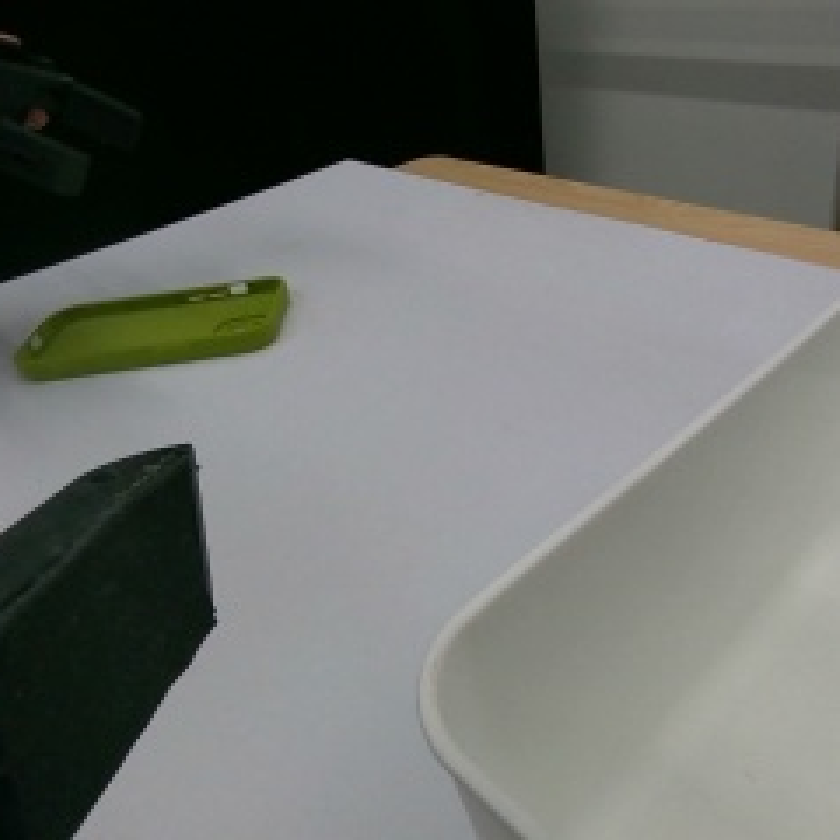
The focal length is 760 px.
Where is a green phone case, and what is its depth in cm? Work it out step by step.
Location: (204, 323)
Edges: (17, 350), (284, 310)
Size in the image = √((284 − 17)² + (350 − 310)²) = 270 px
Physical size ≈ 15.6 cm
Depth = focal length × physical size ÷ size in the image = 760 × 15.6 ÷ 270 = 43.9 cm
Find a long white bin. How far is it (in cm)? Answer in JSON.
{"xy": [705, 680], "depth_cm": 21.6}
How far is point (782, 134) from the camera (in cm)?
146.5
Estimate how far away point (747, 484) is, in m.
0.198
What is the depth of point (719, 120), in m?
1.537
